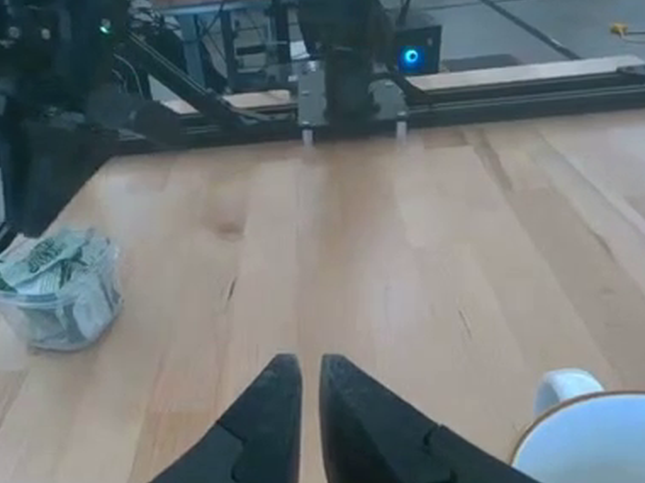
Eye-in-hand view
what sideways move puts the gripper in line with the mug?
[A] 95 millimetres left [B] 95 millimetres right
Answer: B
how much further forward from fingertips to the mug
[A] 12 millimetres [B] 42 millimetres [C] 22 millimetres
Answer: B
